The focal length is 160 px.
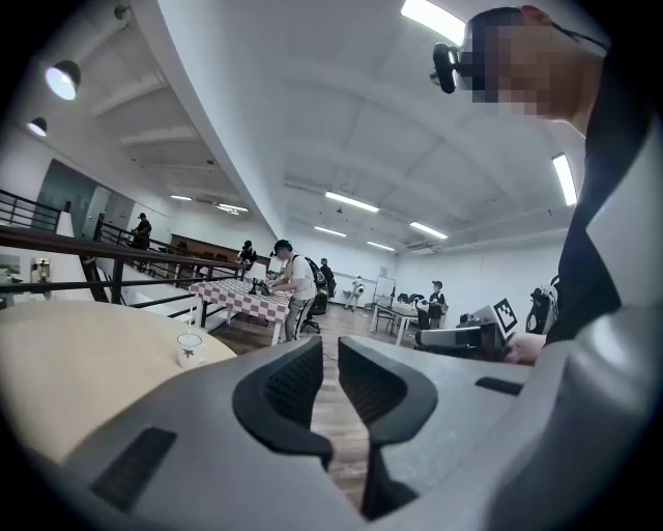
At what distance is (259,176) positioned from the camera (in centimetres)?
253.6

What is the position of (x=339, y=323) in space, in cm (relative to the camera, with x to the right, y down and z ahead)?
(25.0, 166.8, 411.7)

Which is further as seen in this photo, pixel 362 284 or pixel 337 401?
pixel 362 284

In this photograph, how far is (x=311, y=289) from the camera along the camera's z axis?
2073 millimetres

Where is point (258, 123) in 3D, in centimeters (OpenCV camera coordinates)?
(-105.7, -204.3, 174.2)

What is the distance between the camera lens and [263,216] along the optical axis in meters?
3.38

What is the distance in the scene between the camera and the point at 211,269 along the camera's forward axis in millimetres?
1825

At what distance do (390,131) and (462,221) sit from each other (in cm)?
369.2

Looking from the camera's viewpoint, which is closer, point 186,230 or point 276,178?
point 276,178

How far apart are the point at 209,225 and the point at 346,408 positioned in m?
7.34

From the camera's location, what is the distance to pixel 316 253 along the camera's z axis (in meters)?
6.06

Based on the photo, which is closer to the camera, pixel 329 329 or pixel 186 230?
pixel 329 329

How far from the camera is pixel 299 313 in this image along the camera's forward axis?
79.73 inches

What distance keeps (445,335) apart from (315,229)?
612.7cm

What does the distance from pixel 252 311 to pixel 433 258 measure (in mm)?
5857

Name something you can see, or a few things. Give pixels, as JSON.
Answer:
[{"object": "thin pale straw", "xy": [190, 323]}]

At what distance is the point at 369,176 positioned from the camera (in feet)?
11.21

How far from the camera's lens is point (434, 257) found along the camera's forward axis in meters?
5.08
